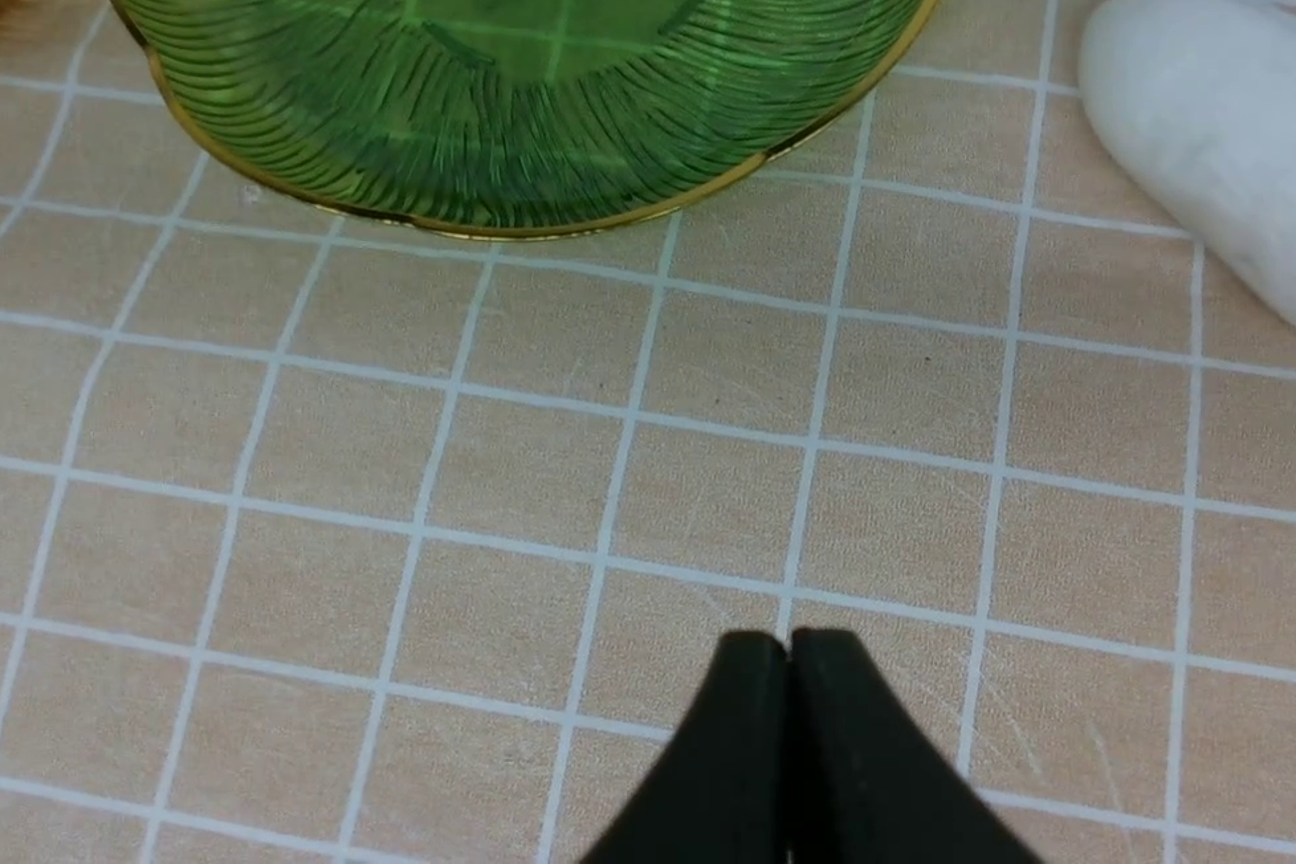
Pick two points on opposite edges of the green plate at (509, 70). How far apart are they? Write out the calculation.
Actual size ~ 19.9 cm
Edge pixels: (153, 74), (885, 74)
Size in the image = 885 - 153 = 732 px
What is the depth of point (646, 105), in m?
0.361
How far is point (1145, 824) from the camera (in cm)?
29.4
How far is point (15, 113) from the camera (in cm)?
36.0
